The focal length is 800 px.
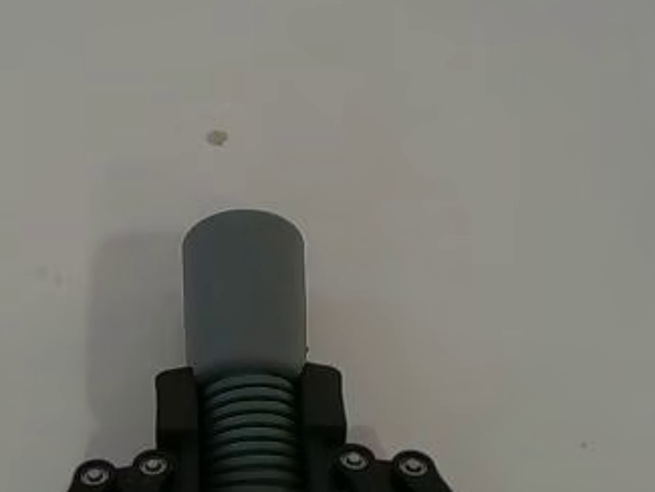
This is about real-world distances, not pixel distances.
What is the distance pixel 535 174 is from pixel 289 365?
10.9 cm

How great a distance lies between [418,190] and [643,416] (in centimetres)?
8.2

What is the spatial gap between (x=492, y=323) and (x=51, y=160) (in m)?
0.131

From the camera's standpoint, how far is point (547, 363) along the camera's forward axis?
198mm

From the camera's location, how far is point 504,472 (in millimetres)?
180

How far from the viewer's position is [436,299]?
0.677ft

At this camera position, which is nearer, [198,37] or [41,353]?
[41,353]

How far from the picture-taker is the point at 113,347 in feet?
0.616

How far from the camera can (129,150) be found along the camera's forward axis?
23.1 centimetres

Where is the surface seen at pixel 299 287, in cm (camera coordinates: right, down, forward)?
(-0.7, 0.9, 17.6)

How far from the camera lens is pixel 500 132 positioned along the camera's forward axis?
24.8cm

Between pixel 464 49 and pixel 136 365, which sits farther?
pixel 464 49

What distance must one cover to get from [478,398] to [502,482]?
21 millimetres

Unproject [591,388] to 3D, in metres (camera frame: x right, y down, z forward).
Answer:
(0.062, 0.034, 0.195)

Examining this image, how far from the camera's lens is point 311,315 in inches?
7.86

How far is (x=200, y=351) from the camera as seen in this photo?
162 millimetres

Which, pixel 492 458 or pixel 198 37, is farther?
pixel 198 37

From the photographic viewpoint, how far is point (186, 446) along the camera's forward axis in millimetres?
150

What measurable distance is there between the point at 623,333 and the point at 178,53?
0.158 meters

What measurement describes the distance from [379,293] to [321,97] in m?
0.075

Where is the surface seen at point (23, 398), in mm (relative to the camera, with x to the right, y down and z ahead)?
(-71, 36, 177)
